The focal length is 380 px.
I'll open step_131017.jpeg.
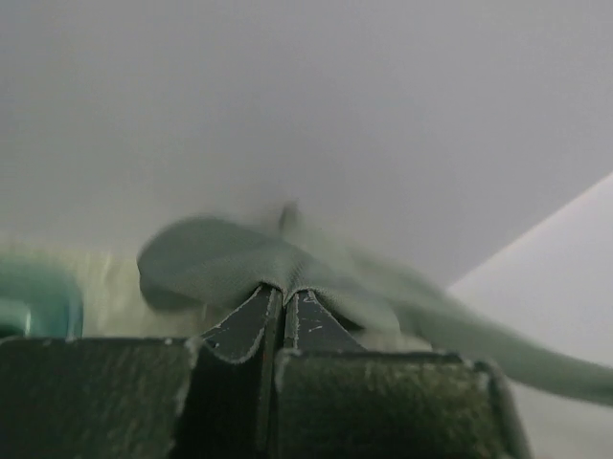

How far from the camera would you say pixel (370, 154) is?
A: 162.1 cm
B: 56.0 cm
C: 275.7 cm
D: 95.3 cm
B

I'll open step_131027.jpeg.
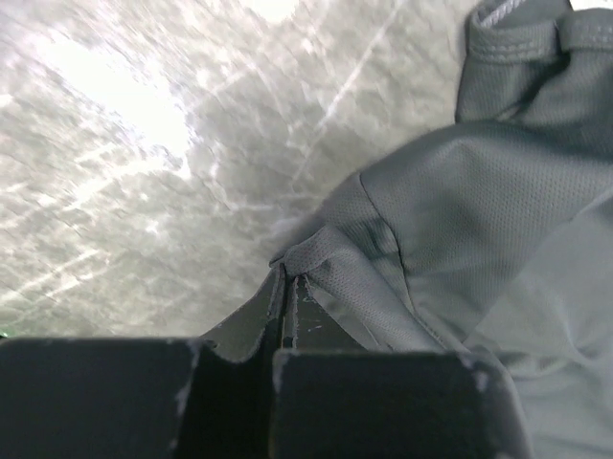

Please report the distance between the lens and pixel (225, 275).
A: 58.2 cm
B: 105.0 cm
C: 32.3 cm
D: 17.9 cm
D

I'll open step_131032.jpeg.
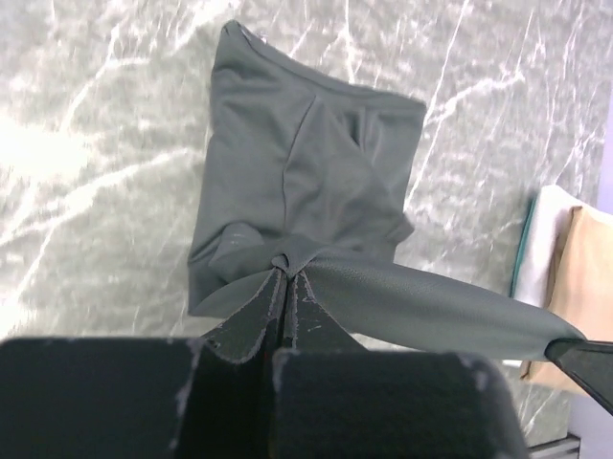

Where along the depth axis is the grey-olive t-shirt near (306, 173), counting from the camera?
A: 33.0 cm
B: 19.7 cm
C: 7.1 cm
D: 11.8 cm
A

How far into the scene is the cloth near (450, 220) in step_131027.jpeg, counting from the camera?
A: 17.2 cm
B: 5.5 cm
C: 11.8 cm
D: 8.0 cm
A

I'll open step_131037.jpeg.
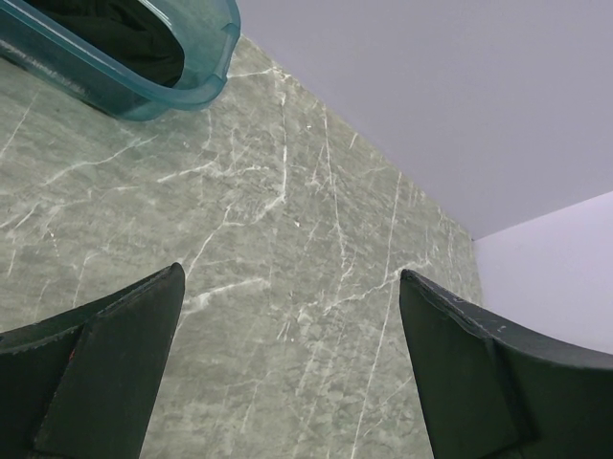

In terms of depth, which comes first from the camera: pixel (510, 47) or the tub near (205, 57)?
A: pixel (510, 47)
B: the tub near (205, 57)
B

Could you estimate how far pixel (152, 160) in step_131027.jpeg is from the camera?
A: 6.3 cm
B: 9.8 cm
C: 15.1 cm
C

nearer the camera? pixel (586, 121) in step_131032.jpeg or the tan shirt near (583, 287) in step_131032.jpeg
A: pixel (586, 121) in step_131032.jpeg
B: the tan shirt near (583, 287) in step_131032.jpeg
B

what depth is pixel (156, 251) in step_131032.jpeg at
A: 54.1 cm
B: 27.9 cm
B

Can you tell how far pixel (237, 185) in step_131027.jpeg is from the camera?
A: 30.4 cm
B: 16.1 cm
B

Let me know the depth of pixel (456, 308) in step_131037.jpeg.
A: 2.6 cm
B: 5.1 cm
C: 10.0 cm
C

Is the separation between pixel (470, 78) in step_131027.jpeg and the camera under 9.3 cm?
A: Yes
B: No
B

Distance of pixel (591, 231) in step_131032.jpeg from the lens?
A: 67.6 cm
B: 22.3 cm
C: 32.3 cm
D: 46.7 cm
D

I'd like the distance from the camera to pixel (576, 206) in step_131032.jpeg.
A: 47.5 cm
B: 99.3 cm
A

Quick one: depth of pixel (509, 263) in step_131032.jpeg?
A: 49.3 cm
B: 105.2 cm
A

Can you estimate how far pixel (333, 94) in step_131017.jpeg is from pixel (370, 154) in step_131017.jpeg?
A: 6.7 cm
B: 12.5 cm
B

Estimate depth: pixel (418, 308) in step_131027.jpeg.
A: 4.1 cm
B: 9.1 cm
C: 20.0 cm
C

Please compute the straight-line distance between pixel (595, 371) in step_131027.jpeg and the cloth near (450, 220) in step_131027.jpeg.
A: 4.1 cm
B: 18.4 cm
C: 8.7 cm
B

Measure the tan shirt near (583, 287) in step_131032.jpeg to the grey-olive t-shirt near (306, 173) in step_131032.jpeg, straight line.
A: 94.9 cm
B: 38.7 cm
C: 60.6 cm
B

